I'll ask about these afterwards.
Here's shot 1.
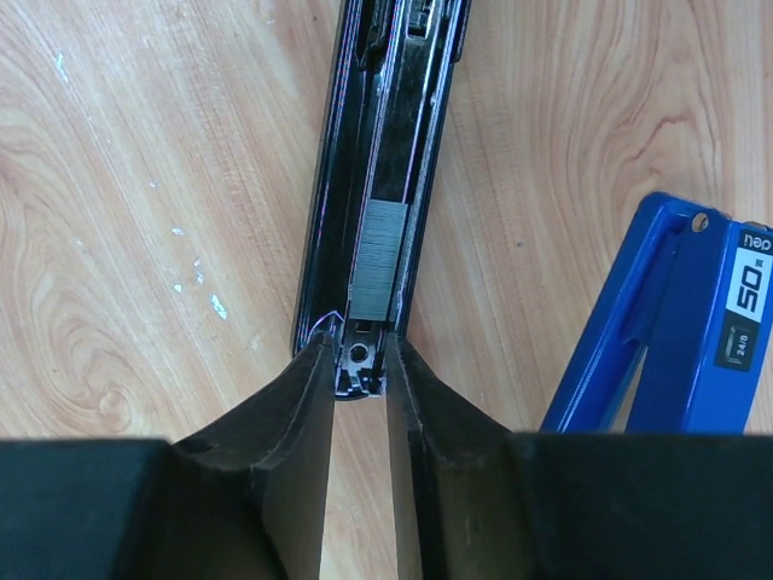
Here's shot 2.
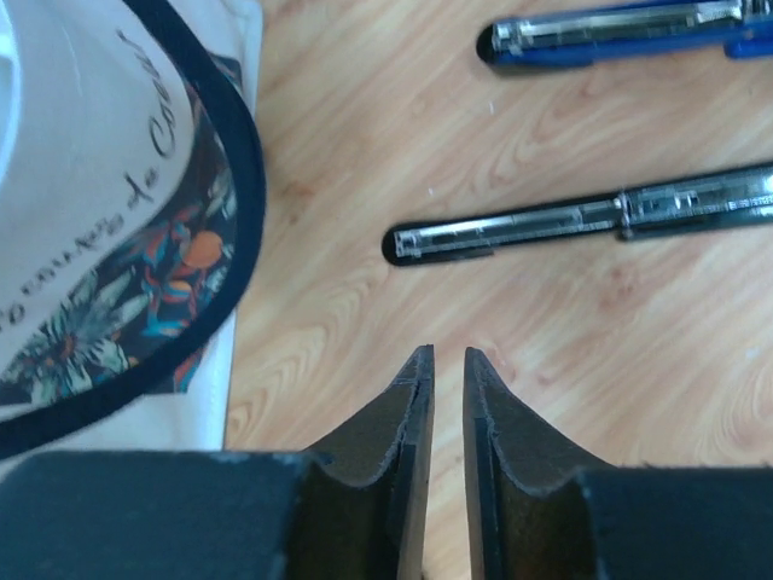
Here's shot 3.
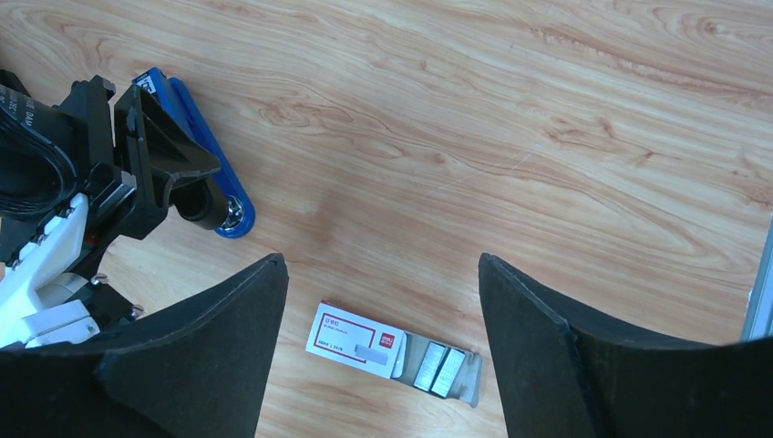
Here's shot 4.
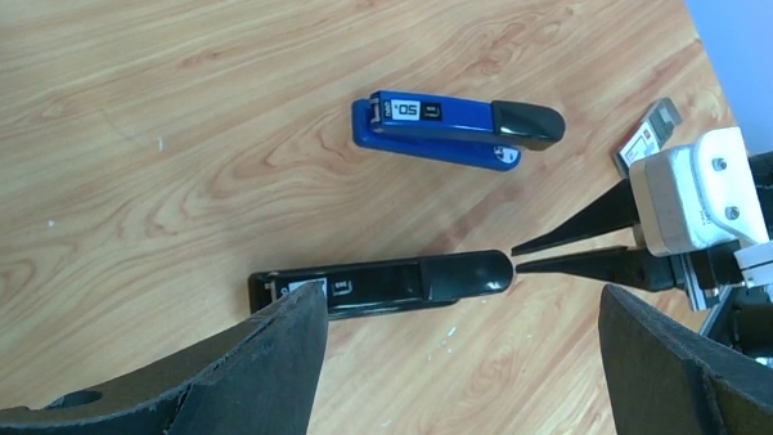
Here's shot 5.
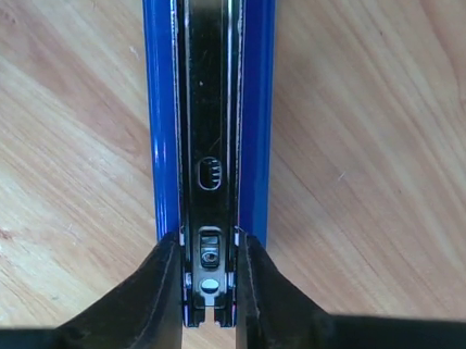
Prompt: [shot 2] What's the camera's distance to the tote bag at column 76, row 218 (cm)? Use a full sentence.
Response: The tote bag at column 76, row 218 has a depth from the camera of 19.6 centimetres.

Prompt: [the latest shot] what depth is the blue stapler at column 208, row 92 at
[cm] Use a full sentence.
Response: From where the picture was taken, the blue stapler at column 208, row 92 is about 11.4 centimetres away.

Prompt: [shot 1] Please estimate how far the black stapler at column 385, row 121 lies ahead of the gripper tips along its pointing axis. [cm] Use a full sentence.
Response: Along where the gripper points, the separation between its tips and the black stapler at column 385, row 121 is 4.3 centimetres.

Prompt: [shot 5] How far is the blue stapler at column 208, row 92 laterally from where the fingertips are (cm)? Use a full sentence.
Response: The left/right gap between the gripper fingers and the blue stapler at column 208, row 92 measures 0.6 centimetres to the right.

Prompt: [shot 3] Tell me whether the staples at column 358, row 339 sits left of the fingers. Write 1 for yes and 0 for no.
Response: 1

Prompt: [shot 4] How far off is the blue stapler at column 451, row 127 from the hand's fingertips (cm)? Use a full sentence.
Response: From the fingertips, the distance to the blue stapler at column 451, row 127 comes to 23.8 centimetres.

